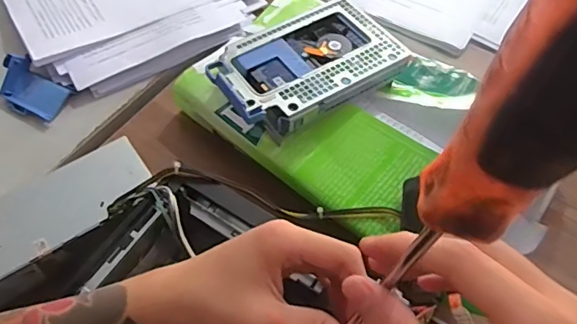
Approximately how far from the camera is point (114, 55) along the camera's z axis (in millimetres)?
597

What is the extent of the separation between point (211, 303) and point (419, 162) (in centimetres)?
26.0

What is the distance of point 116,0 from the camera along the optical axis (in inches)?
25.40

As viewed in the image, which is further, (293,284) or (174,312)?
(293,284)

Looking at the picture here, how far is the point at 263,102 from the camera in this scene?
46.8 cm

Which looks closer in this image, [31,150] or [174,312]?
[174,312]

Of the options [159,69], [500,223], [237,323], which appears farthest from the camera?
[159,69]

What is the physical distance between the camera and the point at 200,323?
294 millimetres

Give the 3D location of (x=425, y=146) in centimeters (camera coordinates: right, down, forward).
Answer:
(13.0, -1.6, 50.7)

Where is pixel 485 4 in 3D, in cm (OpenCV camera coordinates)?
(26.9, -22.1, 72.3)

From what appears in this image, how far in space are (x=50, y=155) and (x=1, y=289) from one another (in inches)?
7.05

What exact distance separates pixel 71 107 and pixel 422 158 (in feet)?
1.31

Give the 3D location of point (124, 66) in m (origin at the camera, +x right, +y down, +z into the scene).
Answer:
(-0.203, -0.118, 0.593)

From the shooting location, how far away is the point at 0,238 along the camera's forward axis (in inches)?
16.69

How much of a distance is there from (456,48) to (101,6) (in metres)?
0.47

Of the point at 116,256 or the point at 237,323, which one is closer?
the point at 237,323

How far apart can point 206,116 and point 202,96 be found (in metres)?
0.02

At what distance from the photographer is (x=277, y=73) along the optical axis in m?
0.50

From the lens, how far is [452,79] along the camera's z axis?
1.833 ft

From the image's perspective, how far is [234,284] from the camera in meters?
0.30

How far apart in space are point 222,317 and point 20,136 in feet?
1.29

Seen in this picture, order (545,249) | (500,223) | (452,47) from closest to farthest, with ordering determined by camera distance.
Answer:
(500,223) < (545,249) < (452,47)

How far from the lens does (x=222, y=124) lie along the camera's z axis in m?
0.52
